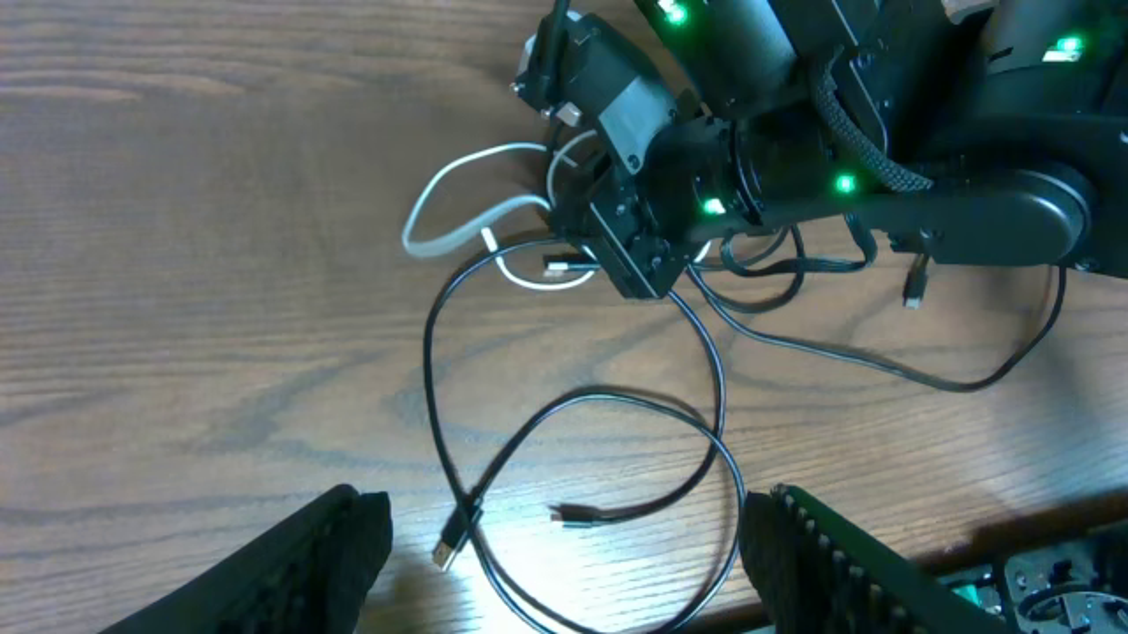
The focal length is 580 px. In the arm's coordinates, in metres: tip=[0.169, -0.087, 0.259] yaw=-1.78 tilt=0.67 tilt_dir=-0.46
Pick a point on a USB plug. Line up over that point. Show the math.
USB plug: at (455, 532)
Going straight down, the gripper lands at: (483, 453)
Error right in the image ≈ -0.016 m
Error up in the image ≈ -0.047 m
Image right, in the arm's axes = (cos(yaw), sin(yaw)) = (cos(-1.78), sin(-1.78)) = (-0.208, -0.978)
Image up, in the arm's axes = (-sin(yaw), cos(yaw)) = (0.978, -0.208)
Move = error right * image right + error up * image up = -0.016 * (-0.208, -0.978) + (-0.047) * (0.978, -0.208) = (-0.043, 0.025) m
Goal = tip + move = (0.169, -0.087) + (-0.043, 0.025) = (0.126, -0.062) m
Length of the move = sqrt((-0.043)^2 + 0.025^2) = 0.050 m
Already lined up (within 0.02 m)? 0.050 >= 0.02, so no
